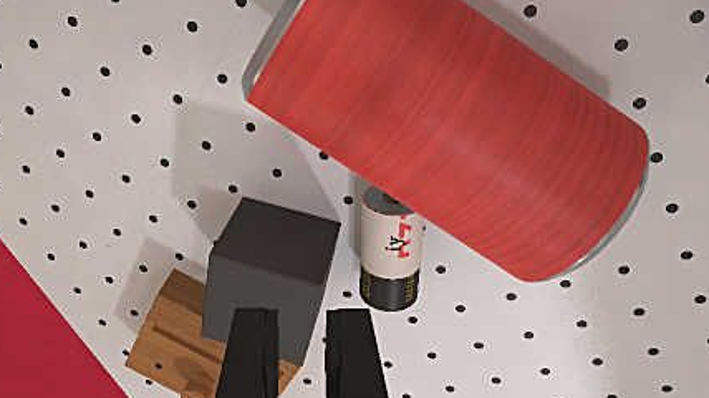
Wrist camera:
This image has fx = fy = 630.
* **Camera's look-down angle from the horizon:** 57°
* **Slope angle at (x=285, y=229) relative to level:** 90°
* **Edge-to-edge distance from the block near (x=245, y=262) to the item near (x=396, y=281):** 1.1 cm
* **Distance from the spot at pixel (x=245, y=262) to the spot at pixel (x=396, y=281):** 6.4 cm
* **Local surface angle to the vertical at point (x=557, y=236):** 89°
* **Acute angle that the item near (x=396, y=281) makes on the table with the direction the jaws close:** 88°
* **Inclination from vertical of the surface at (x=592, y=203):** 65°
